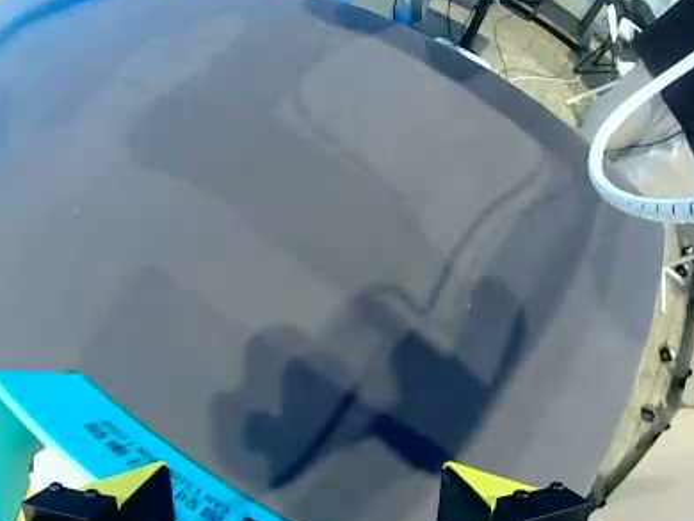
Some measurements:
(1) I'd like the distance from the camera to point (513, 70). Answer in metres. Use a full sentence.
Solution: In camera coordinates, point (513, 70) has a depth of 1.593 m.
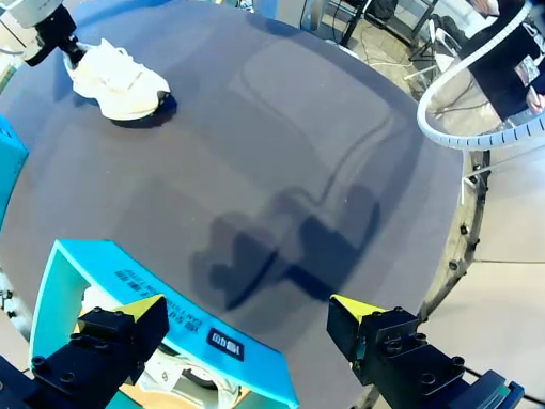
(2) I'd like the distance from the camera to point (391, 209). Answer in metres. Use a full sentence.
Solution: In camera coordinates, point (391, 209) has a depth of 0.396 m.
